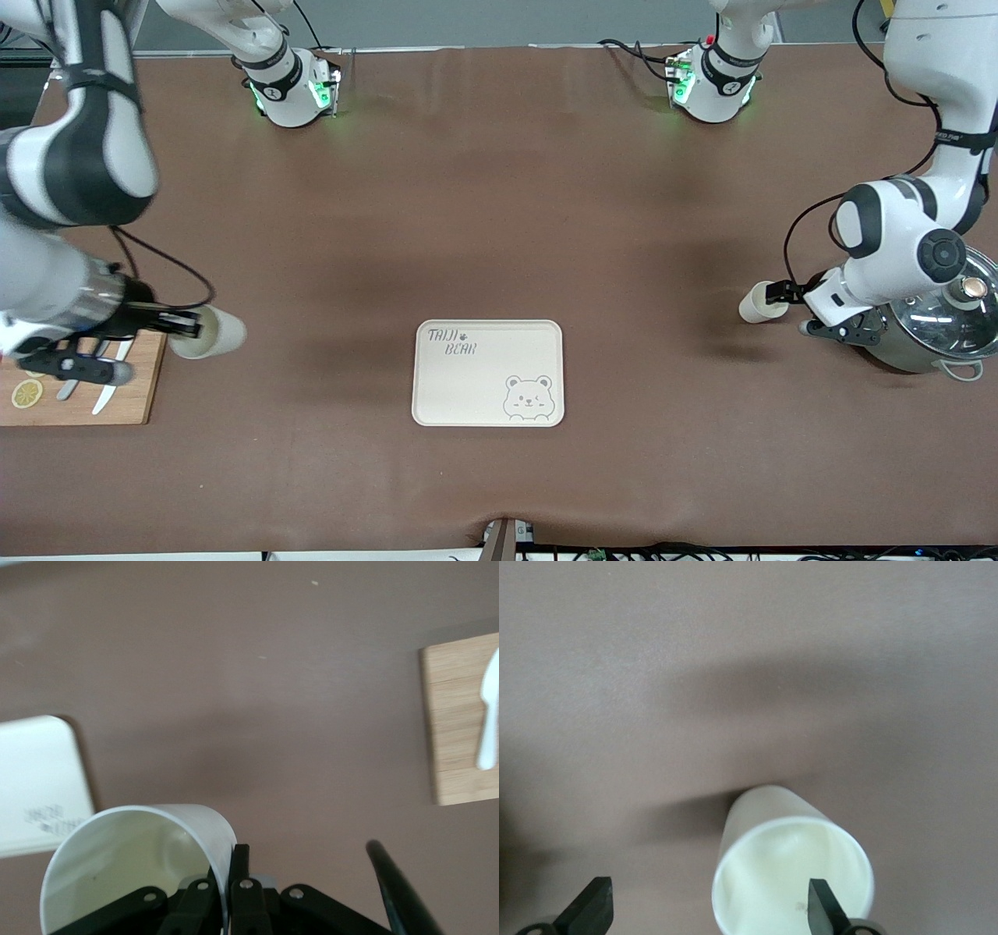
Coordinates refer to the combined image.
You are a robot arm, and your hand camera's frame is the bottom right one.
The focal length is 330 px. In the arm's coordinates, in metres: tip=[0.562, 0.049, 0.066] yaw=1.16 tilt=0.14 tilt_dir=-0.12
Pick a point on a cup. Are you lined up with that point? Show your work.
Cup: at (789, 887)
Going straight down, the gripper lands at: (709, 896)
Error right in the picture ≈ 0.047 m
Error up in the picture ≈ -0.020 m (measured in the arm's xy plane; from this camera angle, the point appears above the landing spot)
Picture right, in the arm's axes = (cos(yaw), sin(yaw)) = (cos(1.16), sin(1.16)) = (0.399, 0.917)
Picture up, in the arm's axes = (-sin(yaw), cos(yaw)) = (-0.917, 0.399)
Move = error right * picture right + error up * picture up = 0.047 * (0.399, 0.917) + (-0.020) * (-0.917, 0.399) = (0.037, 0.035) m
Target = tip + move = (0.562, 0.049) + (0.037, 0.035) = (0.599, 0.084) m
Distance to move = sqrt(0.037^2 + 0.035^2) = 0.051 m
Lined up (within 0.02 m)? 0.051 >= 0.02, so no
